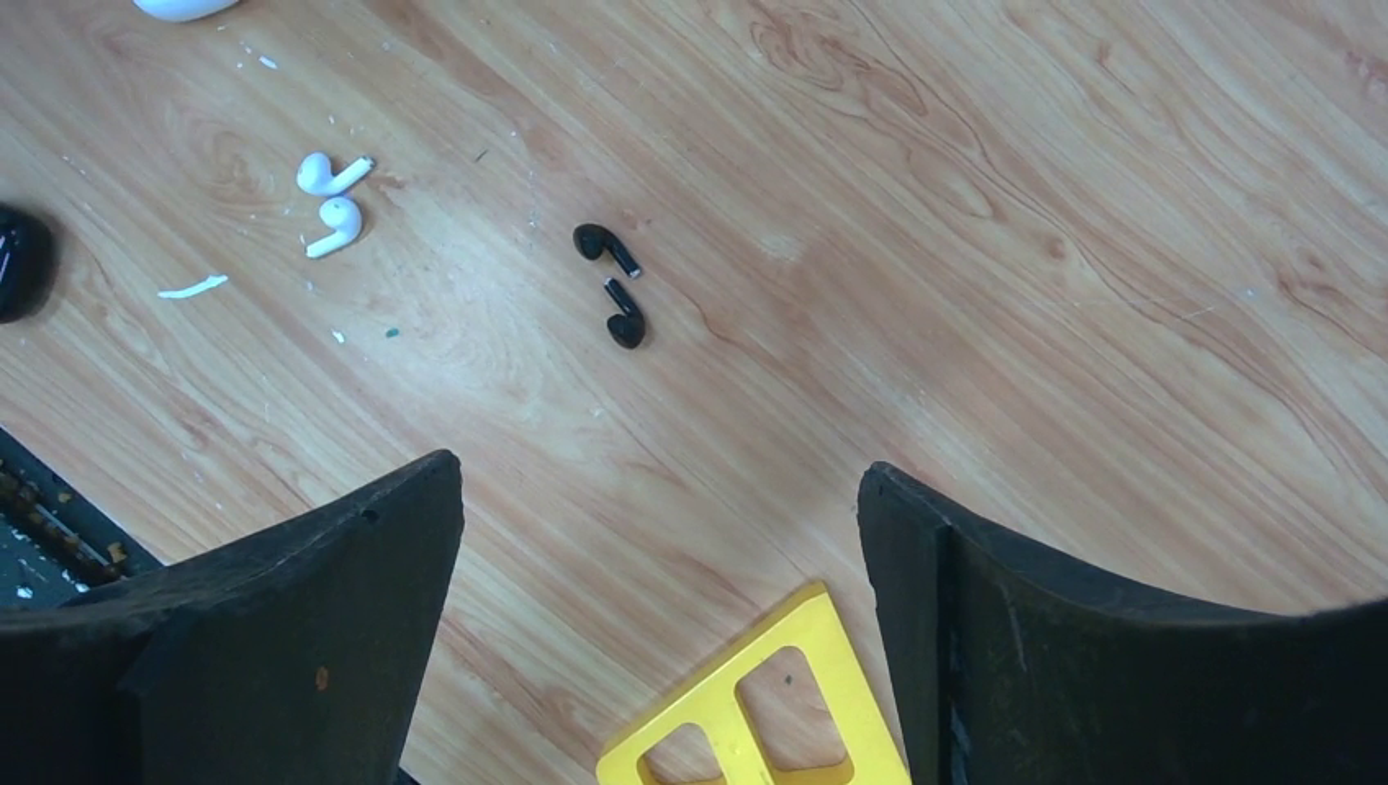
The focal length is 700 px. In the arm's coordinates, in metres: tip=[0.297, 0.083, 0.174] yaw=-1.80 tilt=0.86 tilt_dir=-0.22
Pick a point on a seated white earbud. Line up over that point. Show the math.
Seated white earbud: pixel (339, 211)
Where the gripper would land: (682, 423)
Gap right in the image ≈ -0.147 m
Gap up in the image ≈ 0.093 m
Image right, in the arm's axes = (cos(yaw), sin(yaw)) = (cos(-1.80), sin(-1.80)) = (-0.227, -0.974)
Image up, in the arm's axes = (-sin(yaw), cos(yaw)) = (0.974, -0.227)
Move = gap right × image right + gap up × image up = -0.147 × (-0.227, -0.974) + 0.093 × (0.974, -0.227) = (0.124, 0.122) m
Target = tip + move = (0.297, 0.083) + (0.124, 0.122) = (0.421, 0.205) m
Distance to move = √(0.124² + 0.122²) = 0.174 m
Lined up before moving (within 0.02 m)? 0.174 ≥ 0.02, so no
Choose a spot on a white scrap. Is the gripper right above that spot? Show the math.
White scrap: pixel (215, 282)
Where the gripper would land: (682, 423)
Gap right in the image ≈ -0.211 m
Gap up in the image ≈ 0.066 m
Image right, in the arm's axes = (cos(yaw), sin(yaw)) = (cos(-1.80), sin(-1.80)) = (-0.227, -0.974)
Image up, in the arm's axes = (-sin(yaw), cos(yaw)) = (0.974, -0.227)
Move = gap right × image right + gap up × image up = -0.211 × (-0.227, -0.974) + 0.066 × (0.974, -0.227) = (0.112, 0.191) m
Target = tip + move = (0.297, 0.083) + (0.112, 0.191) = (0.409, 0.274) m
Distance to move = √(0.112² + 0.191²) = 0.221 m
Lined up (within 0.02 m)? 0.221 ≥ 0.02, so no
